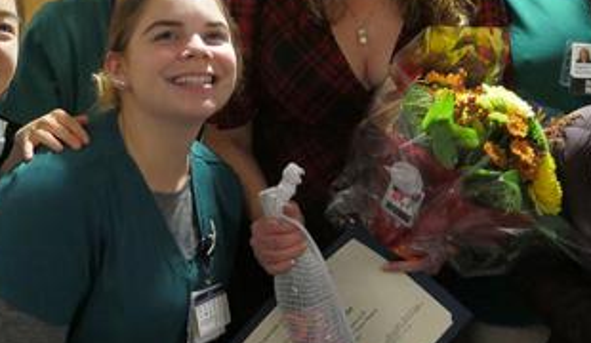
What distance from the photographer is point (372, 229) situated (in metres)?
1.89

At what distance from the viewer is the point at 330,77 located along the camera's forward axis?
196 centimetres

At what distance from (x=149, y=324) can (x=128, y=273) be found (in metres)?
0.09

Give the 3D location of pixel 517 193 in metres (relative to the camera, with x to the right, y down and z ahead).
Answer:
(0.35, 0.03, 1.77)

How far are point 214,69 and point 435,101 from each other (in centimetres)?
36

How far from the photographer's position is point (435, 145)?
69.4 inches

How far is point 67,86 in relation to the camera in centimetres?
228

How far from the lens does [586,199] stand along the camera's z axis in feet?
6.10

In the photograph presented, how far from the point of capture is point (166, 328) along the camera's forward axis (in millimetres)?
1759

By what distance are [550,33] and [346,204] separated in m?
0.54

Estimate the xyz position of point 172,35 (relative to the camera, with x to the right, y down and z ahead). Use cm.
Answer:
(-19, -22, 176)

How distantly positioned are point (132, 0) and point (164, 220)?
36 cm

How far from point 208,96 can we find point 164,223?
0.21 metres

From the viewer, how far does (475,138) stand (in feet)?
5.73

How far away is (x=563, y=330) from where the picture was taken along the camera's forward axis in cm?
187

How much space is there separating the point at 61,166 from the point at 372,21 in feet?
2.16

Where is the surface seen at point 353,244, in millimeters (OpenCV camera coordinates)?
(99, 124, 1902)

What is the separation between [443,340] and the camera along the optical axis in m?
1.87
